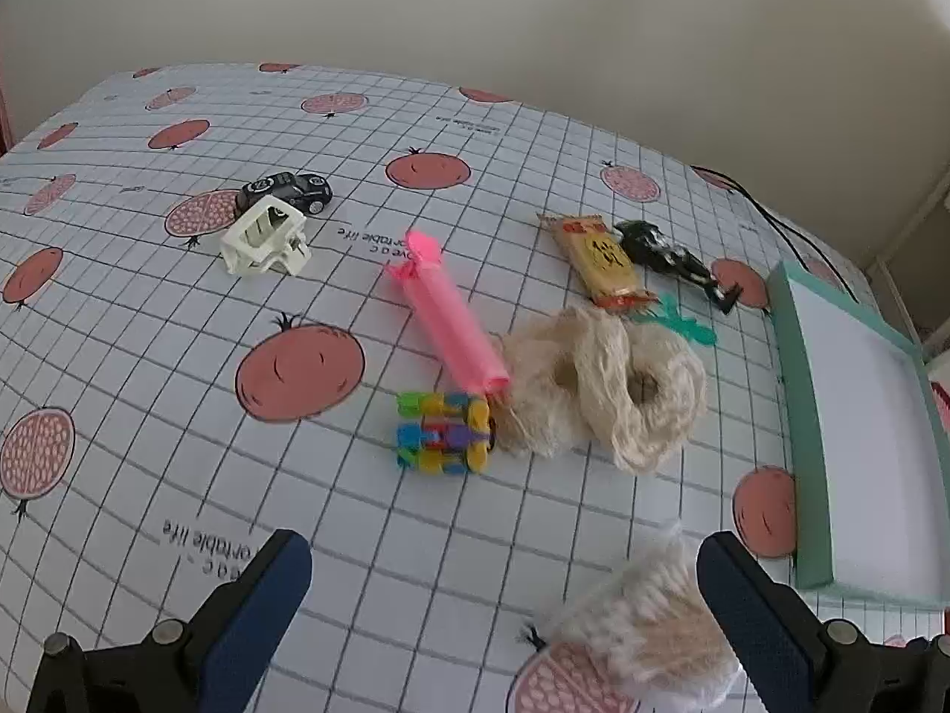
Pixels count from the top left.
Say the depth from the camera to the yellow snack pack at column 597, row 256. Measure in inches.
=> 11.4 in.
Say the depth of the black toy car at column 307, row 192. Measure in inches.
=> 10.9 in.
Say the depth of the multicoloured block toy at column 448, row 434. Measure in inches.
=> 7.5 in.
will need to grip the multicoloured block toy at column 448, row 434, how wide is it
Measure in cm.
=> 4.1 cm.
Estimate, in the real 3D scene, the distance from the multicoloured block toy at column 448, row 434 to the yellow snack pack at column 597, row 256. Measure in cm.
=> 17.1 cm.
